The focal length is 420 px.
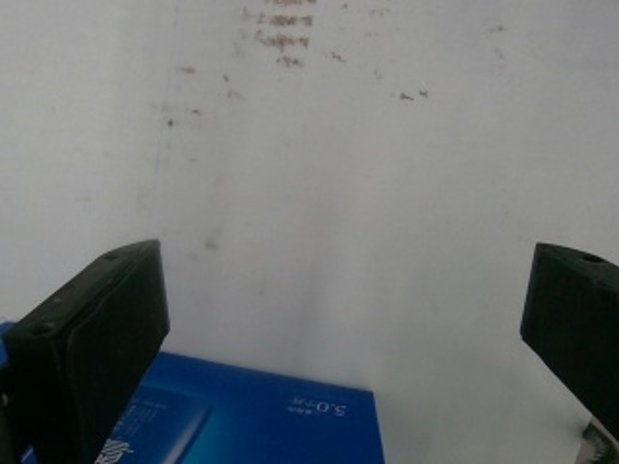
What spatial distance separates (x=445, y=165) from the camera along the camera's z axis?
0.243m

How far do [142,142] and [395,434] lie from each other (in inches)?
9.54

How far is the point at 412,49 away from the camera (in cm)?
23.4

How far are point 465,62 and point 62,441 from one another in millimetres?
246

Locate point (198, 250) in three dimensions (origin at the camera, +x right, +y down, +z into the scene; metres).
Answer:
(-0.069, 0.011, 0.257)

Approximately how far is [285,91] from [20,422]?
0.212m

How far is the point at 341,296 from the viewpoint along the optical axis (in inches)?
10.16

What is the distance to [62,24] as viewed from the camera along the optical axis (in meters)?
0.239

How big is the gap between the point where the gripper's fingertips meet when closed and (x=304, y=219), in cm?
13.9

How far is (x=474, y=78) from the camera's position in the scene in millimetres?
235

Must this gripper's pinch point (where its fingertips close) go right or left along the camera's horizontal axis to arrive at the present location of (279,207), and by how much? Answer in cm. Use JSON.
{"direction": "left", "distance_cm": 2.6}

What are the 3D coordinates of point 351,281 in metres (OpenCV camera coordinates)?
(0.025, 0.030, 0.256)

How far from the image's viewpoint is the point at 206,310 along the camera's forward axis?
0.263 m

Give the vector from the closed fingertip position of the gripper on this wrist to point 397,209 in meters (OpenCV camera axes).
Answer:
(0.044, -0.021, 0.135)

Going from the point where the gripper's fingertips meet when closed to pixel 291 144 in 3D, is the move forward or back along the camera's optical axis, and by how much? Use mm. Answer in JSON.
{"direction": "forward", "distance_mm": 131}

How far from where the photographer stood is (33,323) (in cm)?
6.2

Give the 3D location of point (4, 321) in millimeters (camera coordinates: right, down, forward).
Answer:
(-201, 59, 271)

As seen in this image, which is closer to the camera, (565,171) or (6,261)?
(565,171)

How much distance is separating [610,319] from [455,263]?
7.32 inches

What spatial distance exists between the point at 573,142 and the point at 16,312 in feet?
1.177

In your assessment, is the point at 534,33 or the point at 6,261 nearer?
the point at 534,33

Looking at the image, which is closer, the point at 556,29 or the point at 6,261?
the point at 556,29

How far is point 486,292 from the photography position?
10.02 inches

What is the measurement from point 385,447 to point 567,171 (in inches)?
8.01

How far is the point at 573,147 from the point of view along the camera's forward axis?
23.9cm
